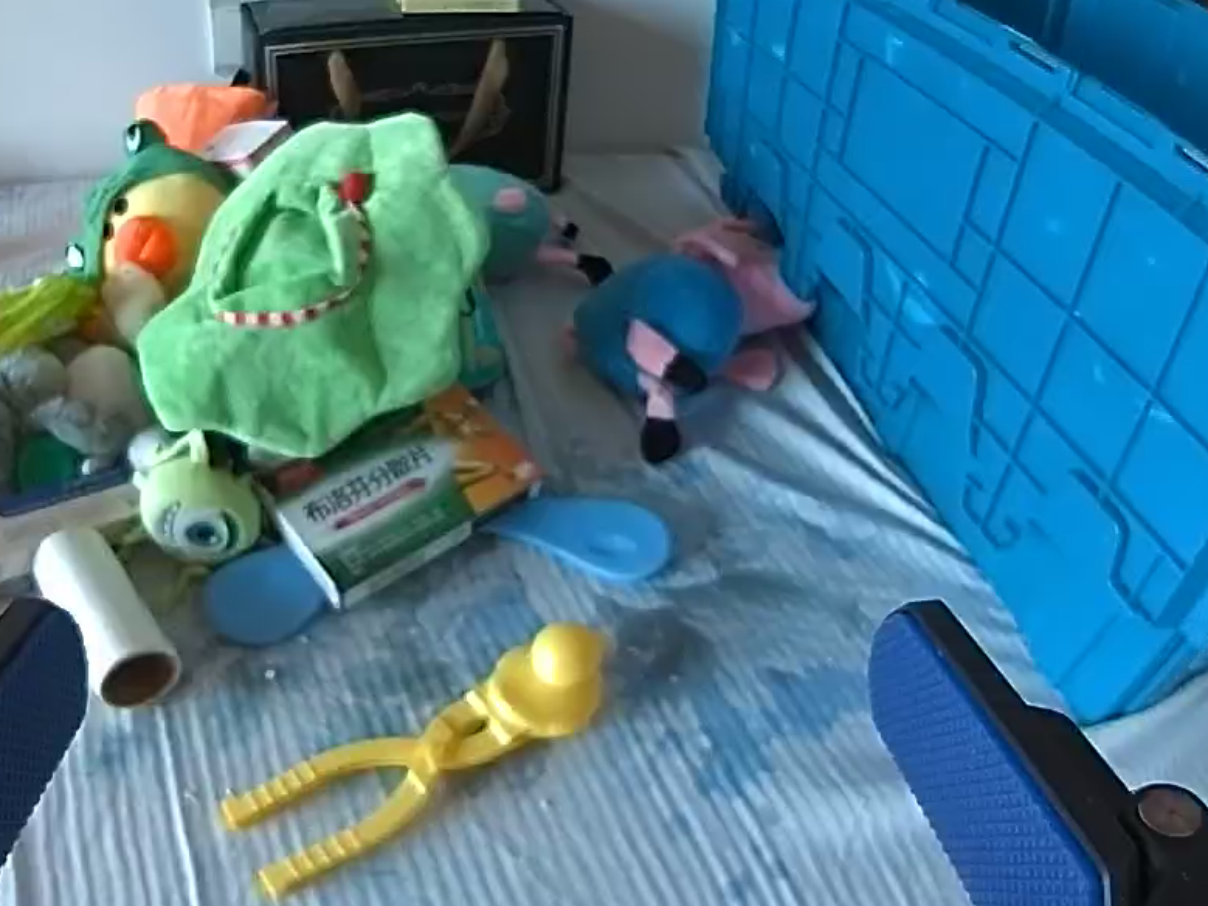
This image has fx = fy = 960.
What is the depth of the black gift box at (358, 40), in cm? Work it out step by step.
Physical size ≈ 30.6 cm
Edges: (238, 9), (568, 94)
Size in the image = √((568 - 238)² + (94 - 9)²) = 341 px
Depth = focal length × physical size / size in the image = 960 × 30.6 / 341 = 86.1 cm
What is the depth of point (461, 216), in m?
0.528
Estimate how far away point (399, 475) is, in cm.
53.5
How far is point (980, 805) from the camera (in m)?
0.078
